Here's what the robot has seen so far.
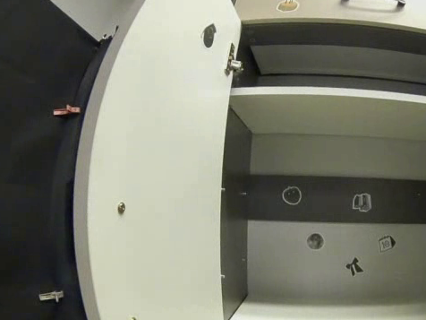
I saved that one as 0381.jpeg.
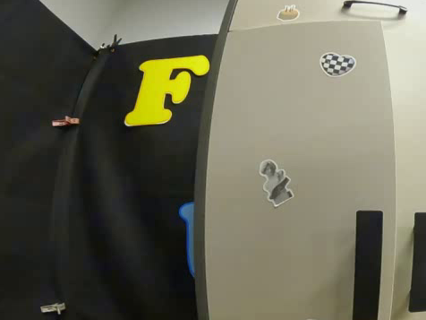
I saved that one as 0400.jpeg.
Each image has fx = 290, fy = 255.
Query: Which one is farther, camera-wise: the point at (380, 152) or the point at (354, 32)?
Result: The point at (354, 32).
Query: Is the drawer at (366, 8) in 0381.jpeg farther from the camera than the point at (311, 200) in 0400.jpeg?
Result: Yes.
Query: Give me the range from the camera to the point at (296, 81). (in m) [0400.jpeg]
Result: 0.349 m.
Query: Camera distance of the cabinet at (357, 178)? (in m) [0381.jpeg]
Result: 0.577 m.
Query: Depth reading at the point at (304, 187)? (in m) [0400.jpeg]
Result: 0.309 m.
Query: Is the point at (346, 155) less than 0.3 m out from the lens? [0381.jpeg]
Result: No.
